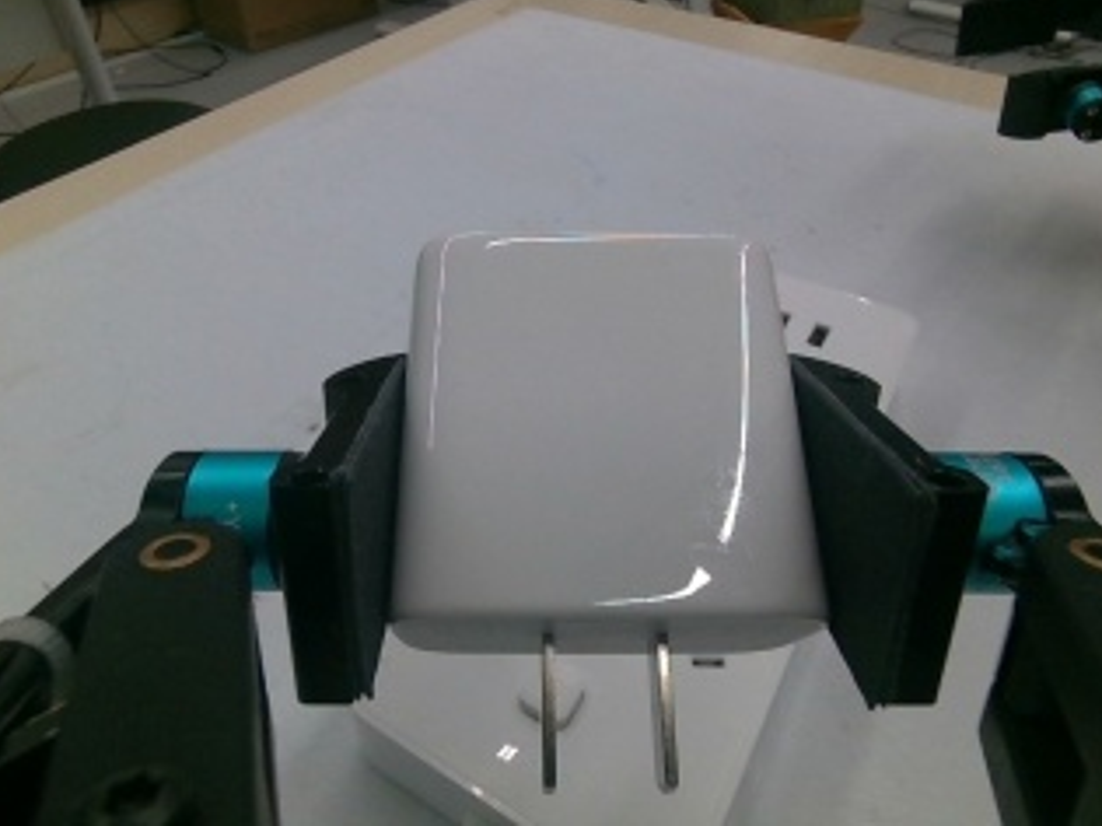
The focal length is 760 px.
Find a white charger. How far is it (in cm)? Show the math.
Position in the image: (603, 526)
Edges: (400, 511), (809, 511)
Span in the image = 809 - 400 = 409 px
Physical span: about 4.2 cm
Depth = focal length * physical span / span in the image = 760 * 4.2 / 409 = 7.8 cm
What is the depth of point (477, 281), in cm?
8.9
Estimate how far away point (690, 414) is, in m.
0.081
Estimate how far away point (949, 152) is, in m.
0.428
